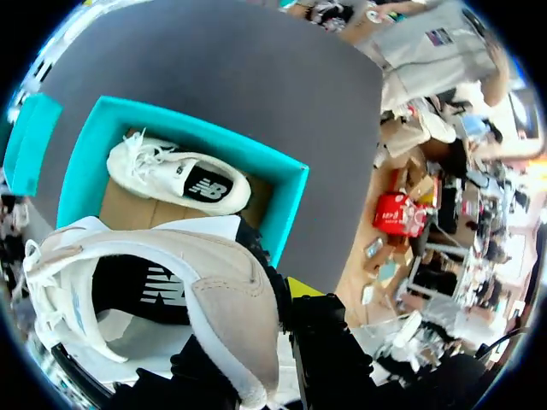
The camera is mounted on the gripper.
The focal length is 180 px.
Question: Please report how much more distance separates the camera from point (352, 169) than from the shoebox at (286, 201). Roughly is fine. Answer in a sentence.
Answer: Point (352, 169) sits deeper in the scene than the shoebox at (286, 201), by 162 mm.

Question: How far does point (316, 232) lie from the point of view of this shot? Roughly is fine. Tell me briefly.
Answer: The image puts point (316, 232) at a depth of 392 mm.

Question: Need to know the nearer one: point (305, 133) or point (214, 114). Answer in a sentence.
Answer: Of point (214, 114) and point (305, 133), the one nearer the lens is point (214, 114).

